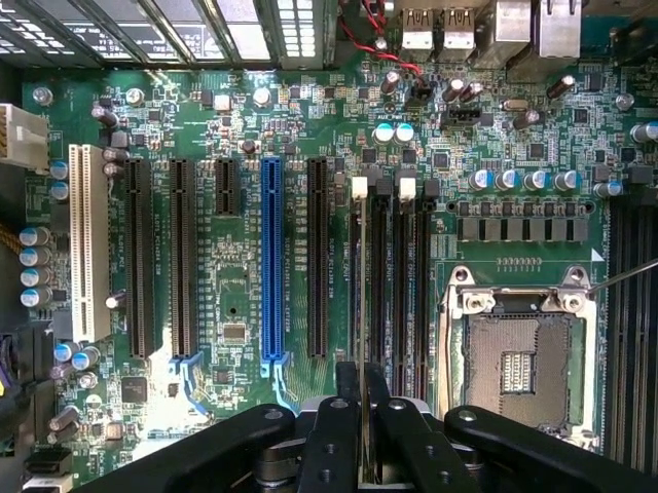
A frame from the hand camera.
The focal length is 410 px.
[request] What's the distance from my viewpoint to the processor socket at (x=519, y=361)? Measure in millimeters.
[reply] 192
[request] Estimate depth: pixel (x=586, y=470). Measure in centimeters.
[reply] 7.7
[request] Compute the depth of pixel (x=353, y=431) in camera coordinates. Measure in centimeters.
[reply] 9.4
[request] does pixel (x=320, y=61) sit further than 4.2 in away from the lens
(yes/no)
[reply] Yes
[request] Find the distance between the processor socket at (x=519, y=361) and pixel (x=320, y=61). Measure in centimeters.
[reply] 16.7
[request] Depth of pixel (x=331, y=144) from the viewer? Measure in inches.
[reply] 7.4
